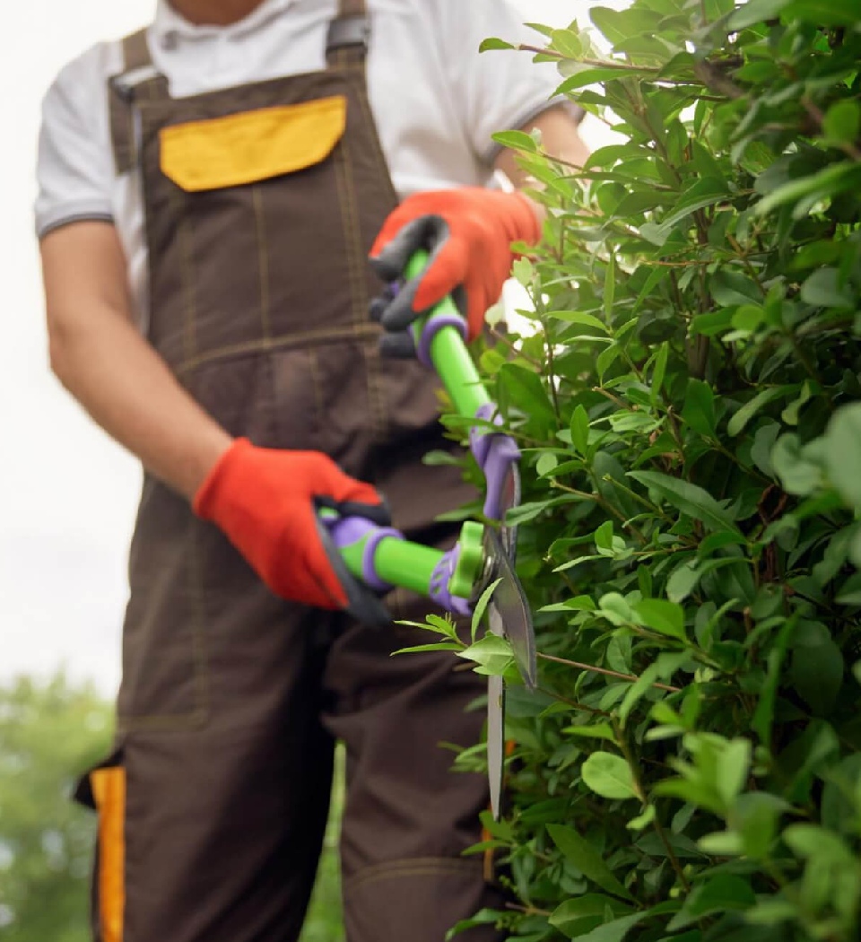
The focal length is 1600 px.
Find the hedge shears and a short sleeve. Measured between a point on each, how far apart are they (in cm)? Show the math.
Hedge shears: at (473, 540), depth ≈ 123.7 cm
Short sleeve: at (74, 149), depth ≈ 168.0 cm
Difference across the image ≈ 56.6 cm
Depth difference = 168.0 − 123.7 = 44.3 cm
Total distance = √(difference across the image² + depth difference²) = √(56.6² + 44.3²) = 71.9 cm
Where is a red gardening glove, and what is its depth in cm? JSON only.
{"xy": [284, 515], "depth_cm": 143.4}
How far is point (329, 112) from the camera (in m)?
1.59
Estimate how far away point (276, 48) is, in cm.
165.3
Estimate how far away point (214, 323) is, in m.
1.58
